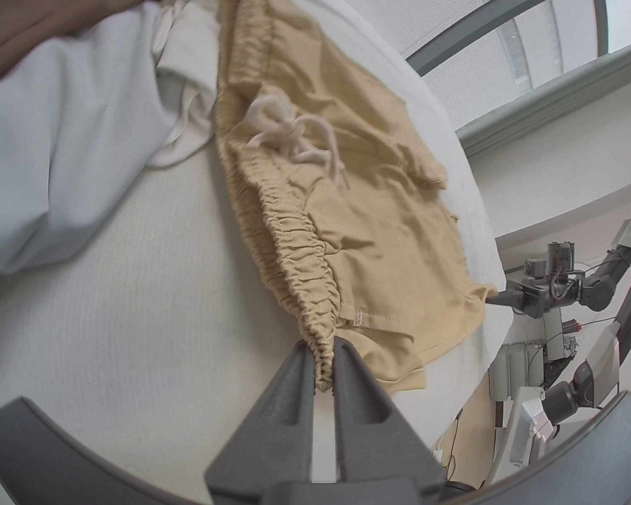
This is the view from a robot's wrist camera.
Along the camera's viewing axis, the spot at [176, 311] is 10.0 centimeters out.
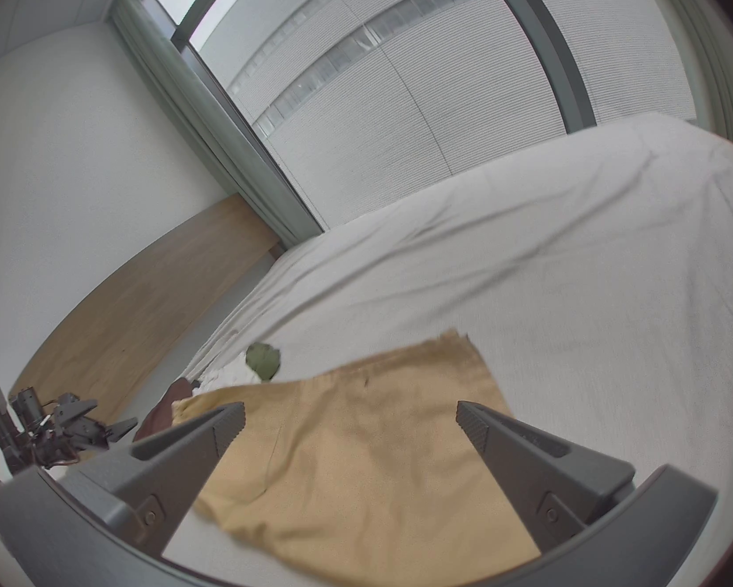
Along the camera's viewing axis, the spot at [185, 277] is 83.4 centimeters out.
